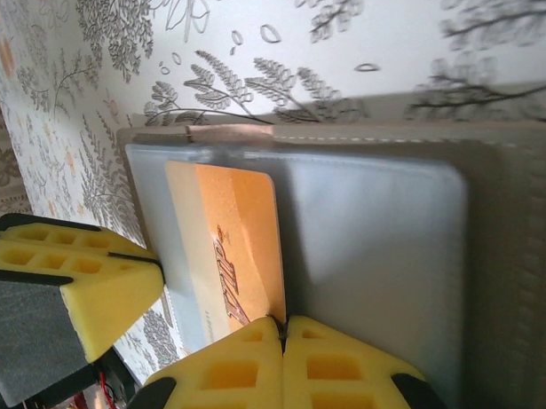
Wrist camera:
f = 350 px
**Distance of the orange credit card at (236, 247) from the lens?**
around 9.8 cm

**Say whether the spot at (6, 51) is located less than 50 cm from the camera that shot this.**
yes

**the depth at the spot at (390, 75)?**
around 6.6 cm

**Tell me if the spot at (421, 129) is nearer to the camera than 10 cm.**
yes

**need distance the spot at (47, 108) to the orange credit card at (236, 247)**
around 26.6 cm

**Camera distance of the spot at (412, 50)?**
around 6.1 cm

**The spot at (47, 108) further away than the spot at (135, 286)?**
yes

